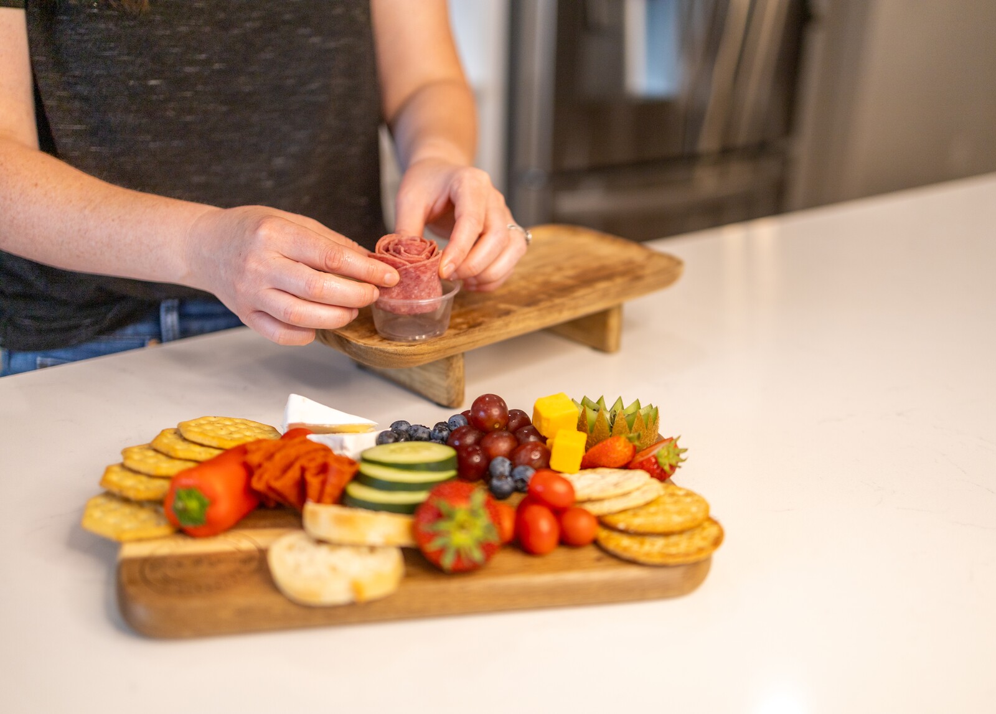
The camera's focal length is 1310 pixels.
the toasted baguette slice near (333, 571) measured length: 6.6 cm
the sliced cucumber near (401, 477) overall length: 5.1 cm
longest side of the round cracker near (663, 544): 6.1 cm
